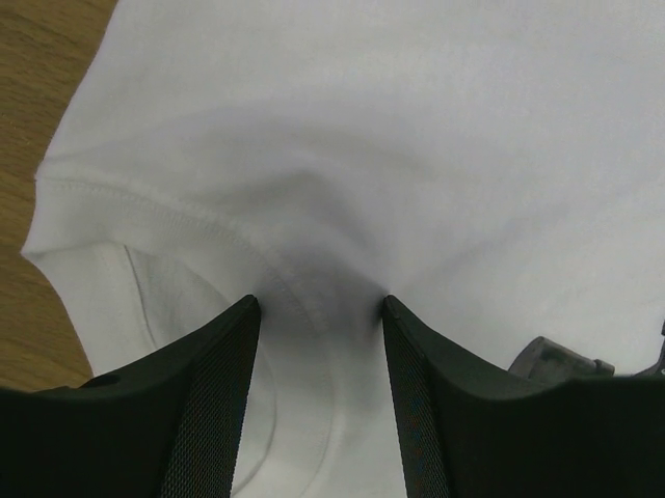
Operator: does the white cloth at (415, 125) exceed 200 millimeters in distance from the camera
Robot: no
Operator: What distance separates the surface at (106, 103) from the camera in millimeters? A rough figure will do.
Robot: about 134 millimeters
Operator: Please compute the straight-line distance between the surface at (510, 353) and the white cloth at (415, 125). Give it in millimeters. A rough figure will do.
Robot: about 93 millimeters
